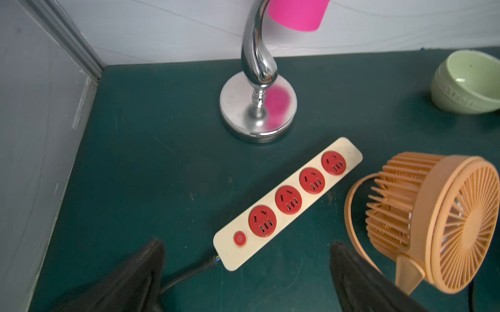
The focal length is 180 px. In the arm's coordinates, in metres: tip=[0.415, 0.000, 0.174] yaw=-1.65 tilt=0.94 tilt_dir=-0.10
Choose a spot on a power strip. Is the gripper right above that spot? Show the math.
Power strip: at (249, 232)
Spot straight below the gripper: (245, 248)
Error right in the picture ≈ 0.005 m
Error up in the picture ≈ 0.017 m
Picture right, in the arm's axes = (cos(yaw), sin(yaw)) = (cos(-1.65), sin(-1.65)) = (-0.079, -0.997)
Picture up, in the arm's axes = (-sin(yaw), cos(yaw)) = (0.997, -0.079)
Move = error right * picture right + error up * picture up = 0.005 * (-0.079, -0.997) + 0.017 * (0.997, -0.079) = (0.017, -0.006) m
Target = tip + move = (0.415, 0.000) + (0.017, -0.006) = (0.432, -0.006) m
Distance to move = sqrt(0.017^2 + (-0.006)^2) = 0.018 m
Lined up (within 0.02 m)? 0.018 < 0.02, so yes
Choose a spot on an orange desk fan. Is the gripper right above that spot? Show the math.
Orange desk fan: at (433, 215)
Spot straight below the gripper: (245, 248)
Error right in the picture ≈ 0.161 m
Error up in the picture ≈ 0.024 m
Picture right, in the arm's axes = (cos(yaw), sin(yaw)) = (cos(-1.65), sin(-1.65)) = (-0.079, -0.997)
Picture up, in the arm's axes = (-sin(yaw), cos(yaw)) = (0.997, -0.079)
Move = error right * picture right + error up * picture up = 0.161 * (-0.079, -0.997) + 0.024 * (0.997, -0.079) = (0.011, -0.162) m
Target = tip + move = (0.415, 0.000) + (0.011, -0.162) = (0.426, -0.162) m
Distance to move = sqrt(0.011^2 + (-0.162)^2) = 0.162 m
Lined up (within 0.02 m)? 0.162 >= 0.02, so no
